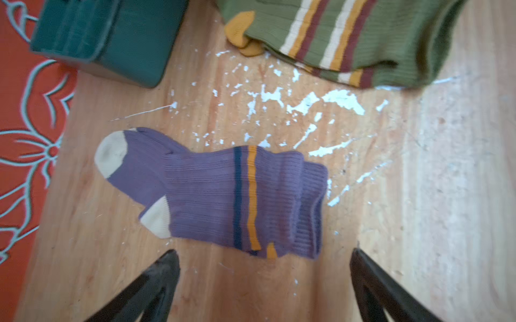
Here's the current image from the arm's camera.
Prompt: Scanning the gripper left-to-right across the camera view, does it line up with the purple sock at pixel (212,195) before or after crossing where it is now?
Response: Before.

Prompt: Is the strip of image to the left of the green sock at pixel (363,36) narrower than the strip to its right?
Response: No.

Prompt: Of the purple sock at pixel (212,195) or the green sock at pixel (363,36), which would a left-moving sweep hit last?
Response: The purple sock.

